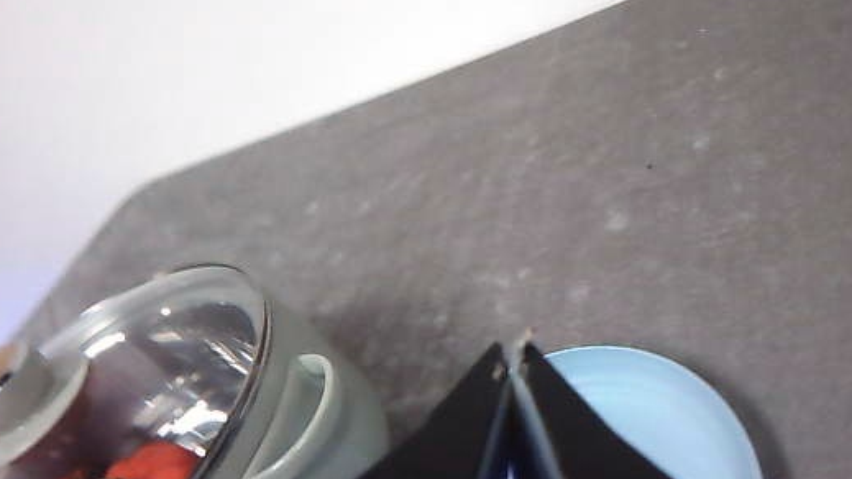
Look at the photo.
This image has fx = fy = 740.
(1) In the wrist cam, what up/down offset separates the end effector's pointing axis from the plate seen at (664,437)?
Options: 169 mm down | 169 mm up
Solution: 169 mm down
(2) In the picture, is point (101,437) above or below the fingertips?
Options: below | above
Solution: below
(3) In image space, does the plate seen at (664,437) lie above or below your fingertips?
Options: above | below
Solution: below
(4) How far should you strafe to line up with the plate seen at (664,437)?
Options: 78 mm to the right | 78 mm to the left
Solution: 78 mm to the right
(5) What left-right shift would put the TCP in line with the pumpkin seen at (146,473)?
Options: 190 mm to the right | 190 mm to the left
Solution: 190 mm to the left
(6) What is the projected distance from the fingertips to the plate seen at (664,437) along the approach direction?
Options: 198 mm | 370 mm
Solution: 198 mm
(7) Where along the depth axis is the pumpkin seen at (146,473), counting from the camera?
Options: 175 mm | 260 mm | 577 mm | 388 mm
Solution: 388 mm
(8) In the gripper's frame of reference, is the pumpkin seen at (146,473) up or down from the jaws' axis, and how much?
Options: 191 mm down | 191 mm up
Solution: 191 mm down
